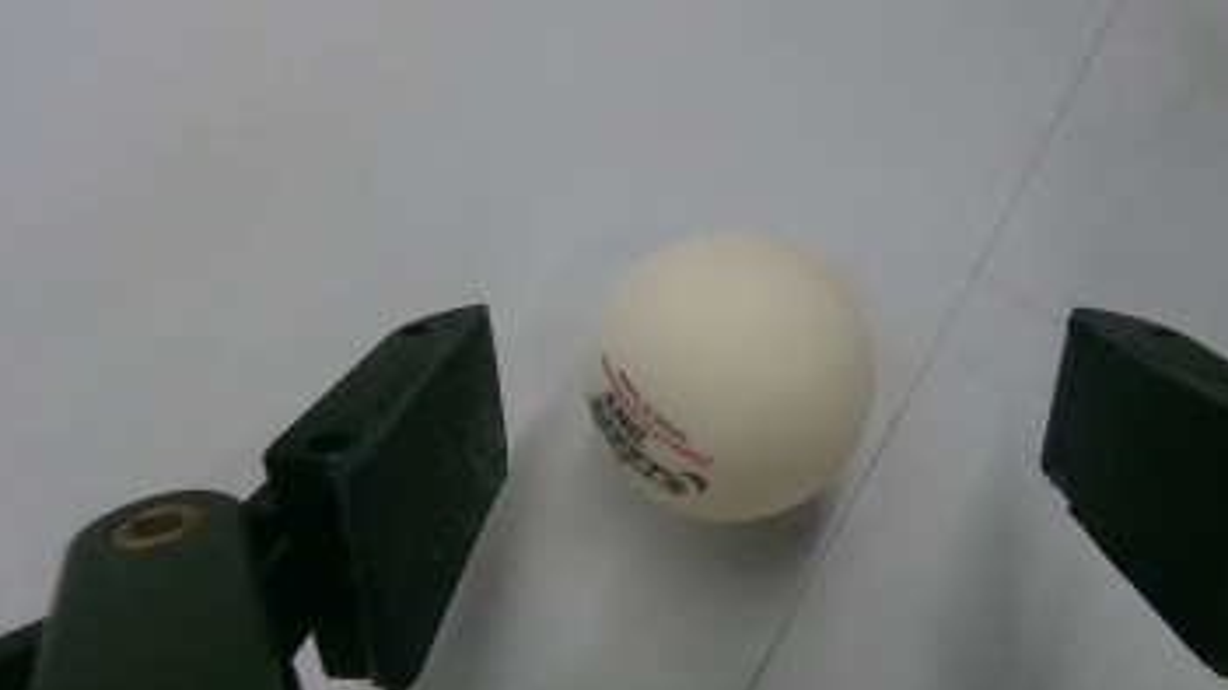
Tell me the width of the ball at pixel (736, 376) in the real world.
3.6 centimeters
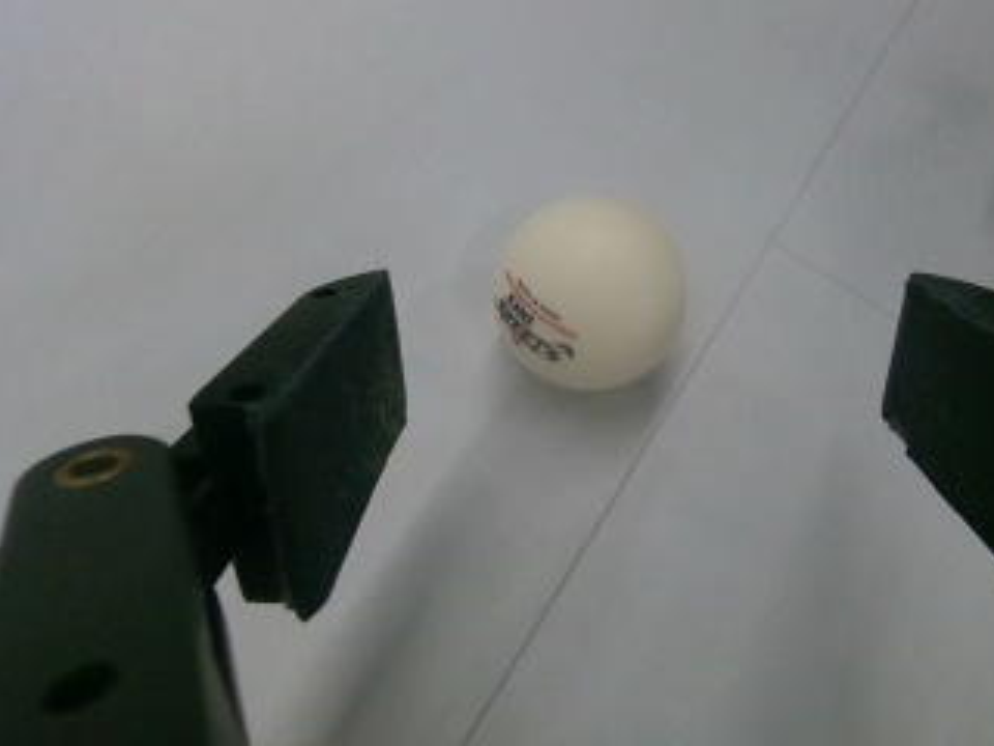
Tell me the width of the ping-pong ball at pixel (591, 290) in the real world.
3.7 centimeters
